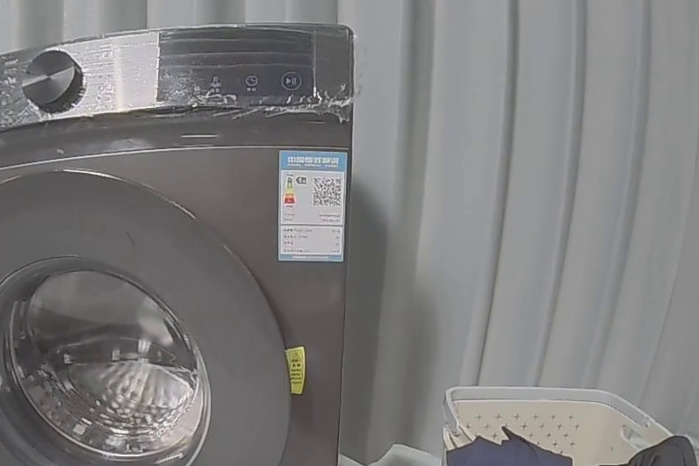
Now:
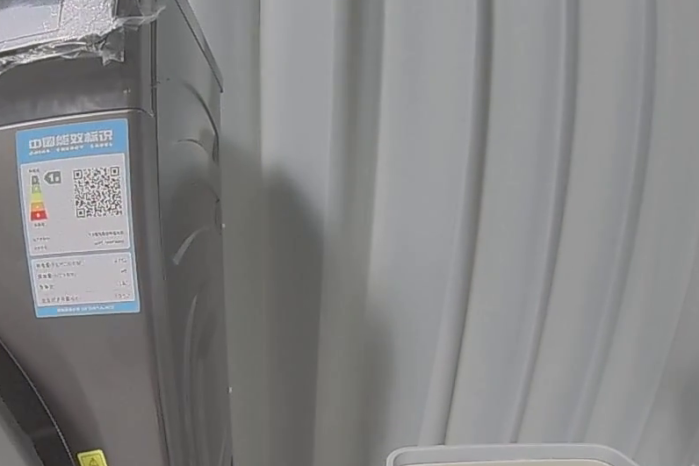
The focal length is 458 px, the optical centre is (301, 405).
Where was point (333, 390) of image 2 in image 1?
[390, 354]
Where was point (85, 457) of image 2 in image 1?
[291, 352]
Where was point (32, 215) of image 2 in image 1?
[285, 200]
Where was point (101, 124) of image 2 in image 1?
[333, 154]
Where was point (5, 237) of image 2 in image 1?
[264, 210]
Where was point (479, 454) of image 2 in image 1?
[511, 394]
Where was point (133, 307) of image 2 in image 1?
[338, 259]
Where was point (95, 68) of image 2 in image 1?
[331, 122]
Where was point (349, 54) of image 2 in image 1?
[410, 89]
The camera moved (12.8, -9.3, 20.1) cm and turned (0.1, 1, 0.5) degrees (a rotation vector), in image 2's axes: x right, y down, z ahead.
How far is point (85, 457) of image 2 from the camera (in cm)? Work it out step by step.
Match in image 1: (291, 352)
Lens distortion: too large to triangulate
Depth by eye ≈ 29.7 cm
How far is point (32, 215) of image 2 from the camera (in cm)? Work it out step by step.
Match in image 1: (285, 200)
Lens distortion: too large to triangulate
Depth by eye ≈ 22.7 cm
